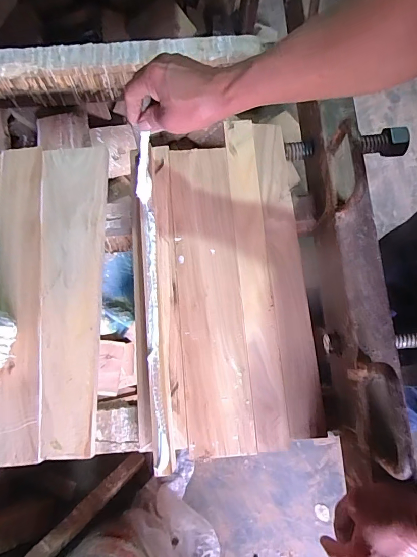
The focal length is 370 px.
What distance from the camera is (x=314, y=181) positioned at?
1.997 ft

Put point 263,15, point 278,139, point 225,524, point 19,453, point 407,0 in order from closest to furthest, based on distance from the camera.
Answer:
point 407,0, point 19,453, point 278,139, point 225,524, point 263,15

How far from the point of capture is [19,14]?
1226 millimetres

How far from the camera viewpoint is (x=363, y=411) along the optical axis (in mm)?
450

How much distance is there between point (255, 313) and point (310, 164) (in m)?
0.274

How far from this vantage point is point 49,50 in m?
0.645

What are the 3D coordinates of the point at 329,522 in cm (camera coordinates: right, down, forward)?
(36.1, 72.5, 108.8)

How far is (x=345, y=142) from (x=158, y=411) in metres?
0.441

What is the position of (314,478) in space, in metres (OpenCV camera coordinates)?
(0.324, 0.613, 1.120)

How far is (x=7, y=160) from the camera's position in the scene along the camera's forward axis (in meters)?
0.569

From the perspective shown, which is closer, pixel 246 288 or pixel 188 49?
pixel 246 288

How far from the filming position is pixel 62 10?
127.5 cm

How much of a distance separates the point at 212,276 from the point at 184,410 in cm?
19.0

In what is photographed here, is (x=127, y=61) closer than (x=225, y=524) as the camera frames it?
Yes

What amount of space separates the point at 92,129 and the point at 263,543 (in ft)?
4.477

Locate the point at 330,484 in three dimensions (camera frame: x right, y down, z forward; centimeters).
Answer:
(37.4, 62.9, 111.6)

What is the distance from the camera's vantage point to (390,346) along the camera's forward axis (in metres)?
0.458

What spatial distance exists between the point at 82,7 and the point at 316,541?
1905 mm

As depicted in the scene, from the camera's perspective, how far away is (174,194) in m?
0.562

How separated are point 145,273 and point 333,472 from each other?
3.226ft

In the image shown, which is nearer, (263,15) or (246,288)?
(246,288)

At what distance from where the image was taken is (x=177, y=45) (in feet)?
2.167

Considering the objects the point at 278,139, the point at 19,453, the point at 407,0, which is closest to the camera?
the point at 407,0
